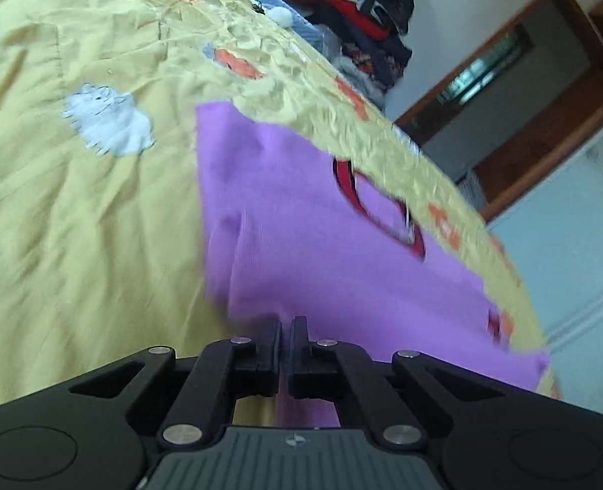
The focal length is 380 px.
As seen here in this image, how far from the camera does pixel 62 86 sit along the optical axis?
0.19m

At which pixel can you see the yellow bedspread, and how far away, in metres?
(23, 203), 0.136 metres

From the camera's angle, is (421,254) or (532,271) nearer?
(421,254)

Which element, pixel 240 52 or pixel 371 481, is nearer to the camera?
pixel 371 481

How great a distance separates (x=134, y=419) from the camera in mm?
65

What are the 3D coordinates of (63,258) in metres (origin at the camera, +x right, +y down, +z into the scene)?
(-0.105, 0.006, 0.141)

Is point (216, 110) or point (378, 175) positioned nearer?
point (216, 110)

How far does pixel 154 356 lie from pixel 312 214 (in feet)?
0.72

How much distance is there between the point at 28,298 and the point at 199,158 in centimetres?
14.8

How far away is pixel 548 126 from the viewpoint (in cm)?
227.5

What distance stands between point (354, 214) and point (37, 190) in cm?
28.1

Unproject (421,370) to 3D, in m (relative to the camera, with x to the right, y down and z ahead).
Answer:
(0.030, 0.031, 0.085)

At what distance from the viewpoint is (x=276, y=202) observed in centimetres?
27.0

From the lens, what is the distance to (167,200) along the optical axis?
0.21 meters

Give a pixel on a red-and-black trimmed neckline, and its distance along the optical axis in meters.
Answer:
(379,208), 0.415 meters

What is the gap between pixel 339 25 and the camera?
181.5 centimetres

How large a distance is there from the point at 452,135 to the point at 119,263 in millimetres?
4075

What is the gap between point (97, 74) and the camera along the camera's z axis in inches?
8.59

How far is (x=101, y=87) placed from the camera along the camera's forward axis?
8.48 inches
